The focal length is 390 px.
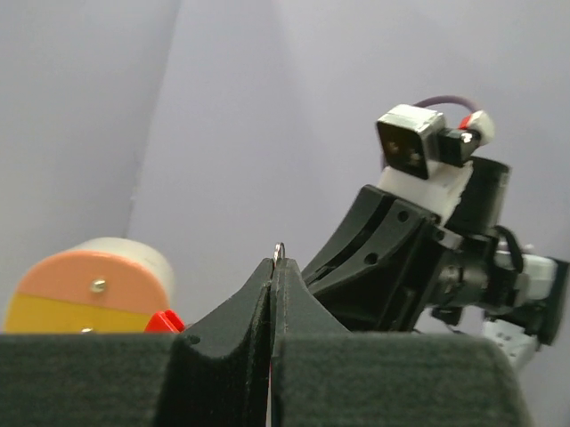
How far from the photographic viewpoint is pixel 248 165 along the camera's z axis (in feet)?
2.938

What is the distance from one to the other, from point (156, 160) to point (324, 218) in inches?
17.78

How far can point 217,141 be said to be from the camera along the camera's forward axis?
92.1cm

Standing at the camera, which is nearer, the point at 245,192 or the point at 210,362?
the point at 210,362

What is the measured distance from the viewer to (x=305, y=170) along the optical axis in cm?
85.4

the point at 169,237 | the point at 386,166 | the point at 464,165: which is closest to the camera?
the point at 464,165

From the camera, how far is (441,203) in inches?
9.62

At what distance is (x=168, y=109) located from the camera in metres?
0.964

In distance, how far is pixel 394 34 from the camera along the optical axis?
2.628ft

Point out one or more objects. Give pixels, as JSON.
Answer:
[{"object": "small wire ring", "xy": [278, 250]}]

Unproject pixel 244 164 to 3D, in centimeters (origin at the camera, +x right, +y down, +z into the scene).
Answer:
(-9.3, -11.4, 89.9)

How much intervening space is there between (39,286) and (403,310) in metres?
0.540

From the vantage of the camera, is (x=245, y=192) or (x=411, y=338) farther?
(x=245, y=192)

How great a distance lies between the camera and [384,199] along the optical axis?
25.0 centimetres

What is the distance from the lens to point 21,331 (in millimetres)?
561

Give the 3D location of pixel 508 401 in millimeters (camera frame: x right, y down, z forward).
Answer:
(18, 15, 30)

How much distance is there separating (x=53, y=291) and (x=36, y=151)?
11.72 inches

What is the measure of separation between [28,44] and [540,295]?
87.9 cm
